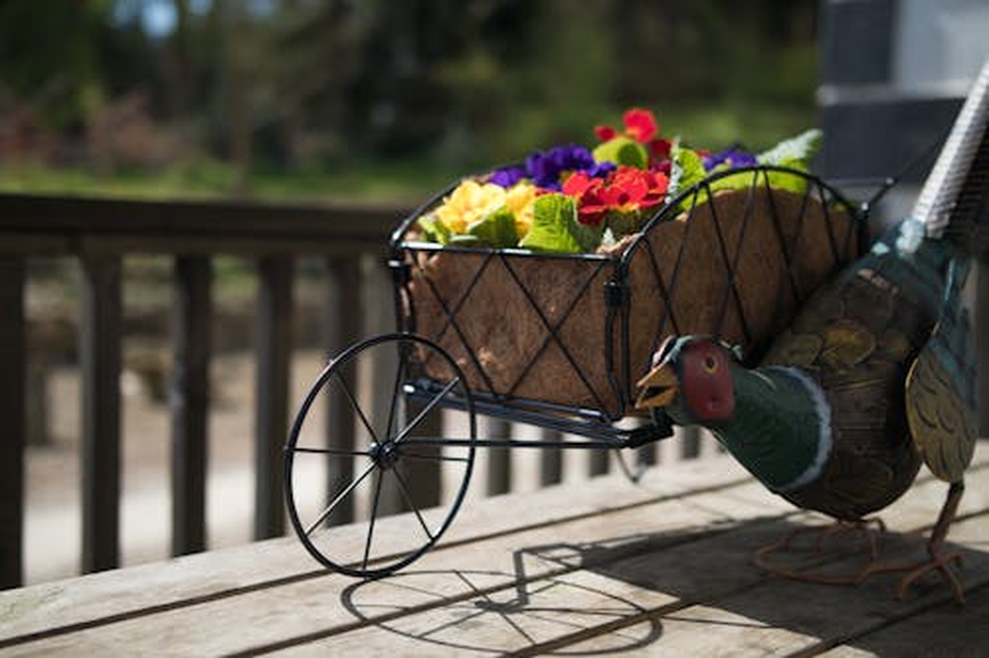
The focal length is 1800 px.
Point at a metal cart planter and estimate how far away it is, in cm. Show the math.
Pixel: (546, 348)
Edge pixels: (285, 487), (839, 194)
Size in the image = sqrt((839 - 285)^2 + (487 - 194)^2) = 627 px
True size ≈ 44.9 cm
Depth = focal length * true size / size in the image = 1800 * 44.9 / 627 = 128.9 cm
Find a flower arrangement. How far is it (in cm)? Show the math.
Pixel: (592, 188)
Edge pixels: (418, 224), (817, 141)
Size in the image = sqrt((817 - 418)^2 + (224 - 141)^2) = 408 px
True size ≈ 29.1 cm
Depth = focal length * true size / size in the image = 1800 * 29.1 / 408 = 128.4 cm
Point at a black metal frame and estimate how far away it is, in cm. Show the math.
Pixel: (616, 305)
Edge pixels: (414, 384), (865, 210)
Size in the image = sqrt((865 - 414)^2 + (384 - 210)^2) = 483 px
True size ≈ 33.4 cm
Depth = focal length * true size / size in the image = 1800 * 33.4 / 483 = 124.5 cm
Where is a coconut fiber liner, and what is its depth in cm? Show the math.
Pixel: (661, 293)
Edge pixels: (416, 332), (855, 242)
Size in the image = sqrt((855 - 416)^2 + (332 - 242)^2) = 448 px
True size ≈ 31.8 cm
Depth = focal length * true size / size in the image = 1800 * 31.8 / 448 = 127.8 cm
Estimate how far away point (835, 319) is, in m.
1.273
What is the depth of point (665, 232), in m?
1.225
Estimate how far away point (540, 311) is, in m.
1.251
